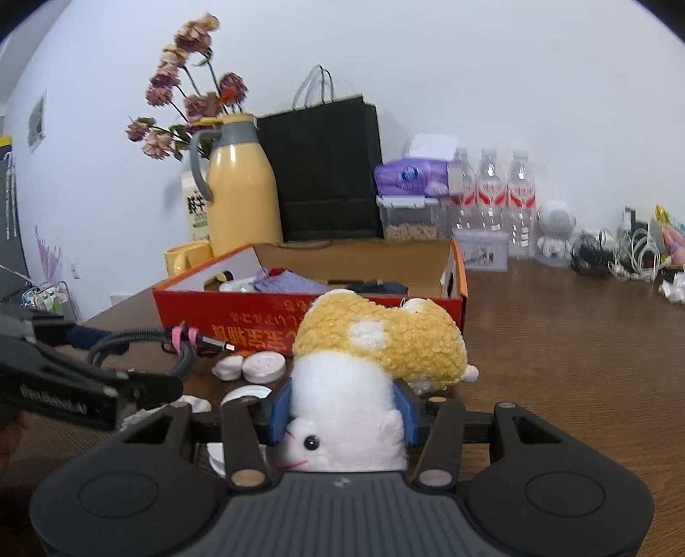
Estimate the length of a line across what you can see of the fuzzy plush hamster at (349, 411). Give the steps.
Real span ≈ 4.0 cm
Opposite edges: (290, 411), (398, 411)
Span in the image = 398 − 290 = 108 px
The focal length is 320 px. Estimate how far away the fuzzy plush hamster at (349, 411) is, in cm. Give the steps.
Distance = focal length × real span / span in the image = 320 × 4.0 / 108 = 11.9 cm
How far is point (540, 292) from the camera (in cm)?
40.5
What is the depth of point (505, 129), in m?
0.511
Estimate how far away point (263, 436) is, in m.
0.092
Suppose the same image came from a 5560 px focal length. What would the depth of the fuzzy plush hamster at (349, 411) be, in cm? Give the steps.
Distance = focal length × real span / span in the image = 5560 × 4.0 / 108 = 205.9 cm
